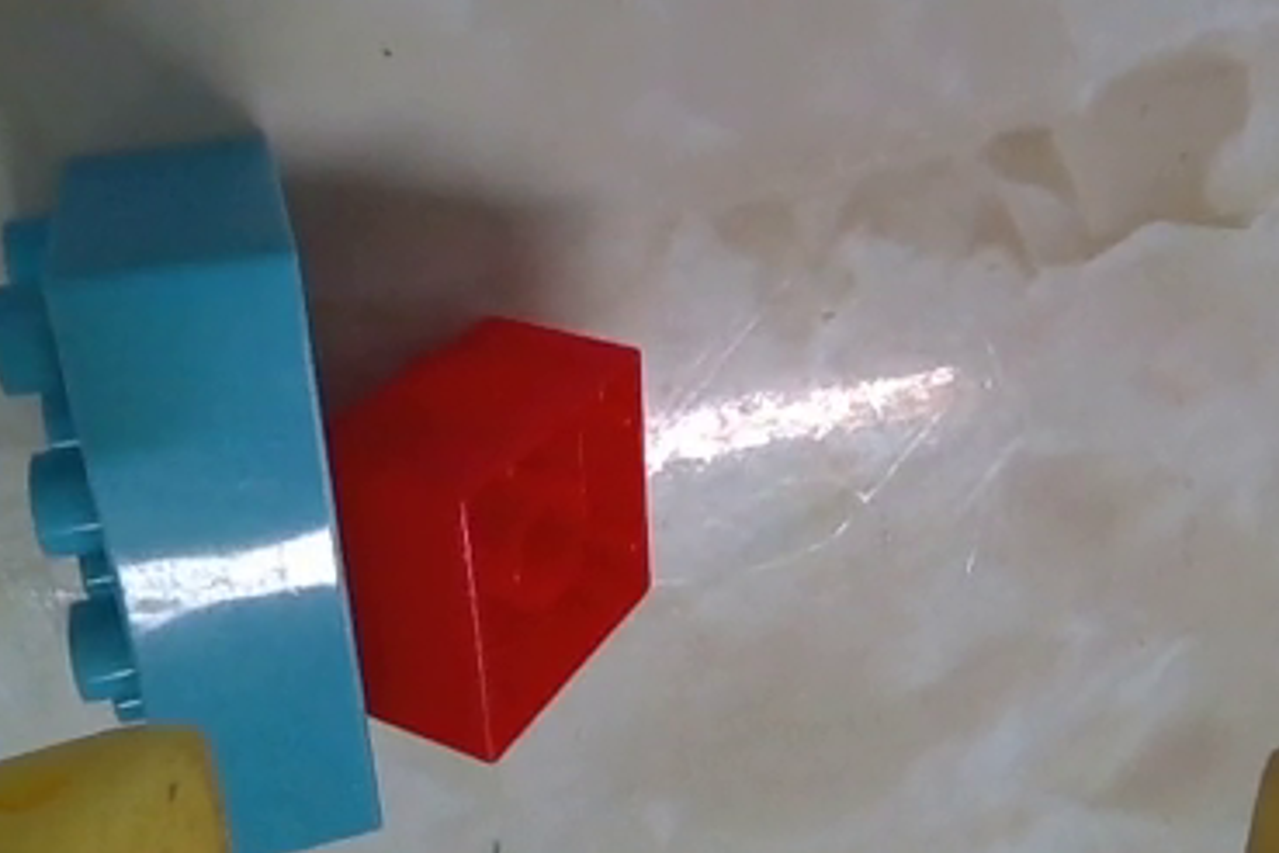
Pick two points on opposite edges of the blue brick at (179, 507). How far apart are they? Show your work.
True span ~ 2.4 cm
Edges: (35, 530), (327, 485)
Apparent span = sqrt((327 - 35)**2 + (530 - 485)**2) = 295 px
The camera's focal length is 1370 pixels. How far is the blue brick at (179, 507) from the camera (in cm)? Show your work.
Depth = focal length * true span / apparent span = 1370 * 2.4 / 295 = 11.1 cm
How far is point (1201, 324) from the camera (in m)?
0.19
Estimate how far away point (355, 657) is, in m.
0.13
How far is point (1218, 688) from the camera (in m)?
0.23
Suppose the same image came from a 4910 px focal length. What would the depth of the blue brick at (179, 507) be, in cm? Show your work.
Depth = focal length * true span / apparent span = 4910 * 2.4 / 295 = 39.9 cm
